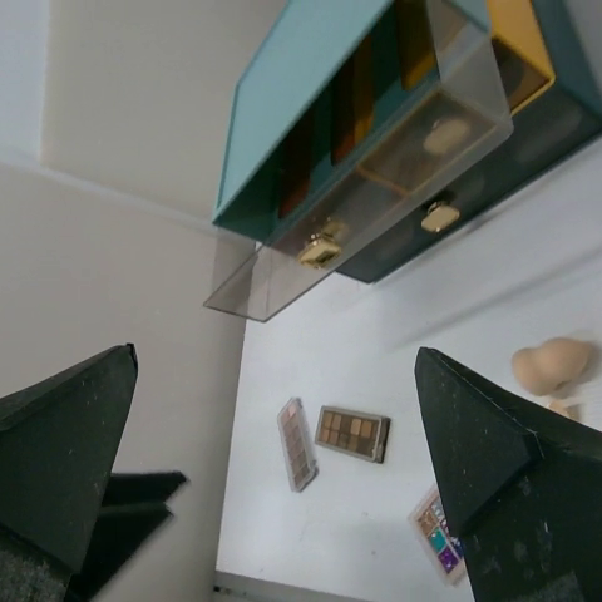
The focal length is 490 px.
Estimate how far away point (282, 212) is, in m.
0.587
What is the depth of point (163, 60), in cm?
75.7
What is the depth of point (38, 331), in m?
0.858
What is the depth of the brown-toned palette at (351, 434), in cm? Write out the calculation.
Real size ≈ 4.9 cm
Opposite edges: (348, 452), (357, 412)
Apparent size = √((357 - 348)² + (452 - 412)²) = 41 px
Distance = focal length × real size / apparent size = 490 × 4.9 / 41 = 58.6 cm
